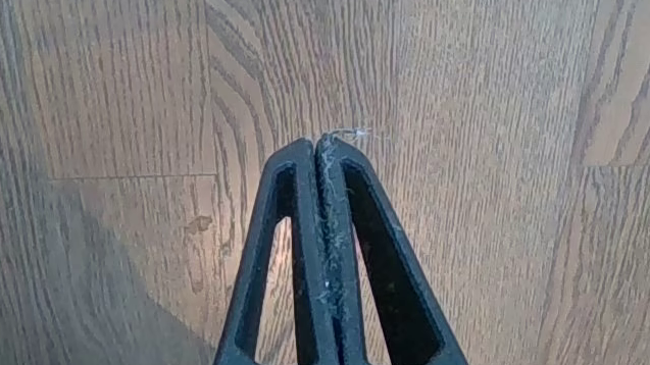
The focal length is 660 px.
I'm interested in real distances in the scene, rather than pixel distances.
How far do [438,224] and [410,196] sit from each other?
0.032m

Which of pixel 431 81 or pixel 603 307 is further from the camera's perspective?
pixel 603 307

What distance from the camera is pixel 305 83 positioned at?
44.3cm

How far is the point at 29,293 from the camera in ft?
1.630

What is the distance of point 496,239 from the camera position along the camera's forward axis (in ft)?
1.628

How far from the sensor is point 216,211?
0.478 meters

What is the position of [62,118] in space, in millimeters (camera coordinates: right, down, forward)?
(-185, -44, 443)

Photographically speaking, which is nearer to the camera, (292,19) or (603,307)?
(292,19)

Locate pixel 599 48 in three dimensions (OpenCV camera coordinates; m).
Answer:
(0.177, -0.087, 0.446)

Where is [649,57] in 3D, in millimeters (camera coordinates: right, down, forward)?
(210, -82, 451)

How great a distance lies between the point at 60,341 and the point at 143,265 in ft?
0.342

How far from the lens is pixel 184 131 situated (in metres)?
0.452

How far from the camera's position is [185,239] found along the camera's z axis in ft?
1.591

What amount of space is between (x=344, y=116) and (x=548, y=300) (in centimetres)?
21.8

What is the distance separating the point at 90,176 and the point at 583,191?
354mm

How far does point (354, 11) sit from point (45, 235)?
0.919 ft

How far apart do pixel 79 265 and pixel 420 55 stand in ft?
0.975

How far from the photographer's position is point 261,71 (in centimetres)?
43.8

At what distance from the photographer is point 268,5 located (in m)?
0.421

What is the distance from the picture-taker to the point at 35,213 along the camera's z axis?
0.471 metres
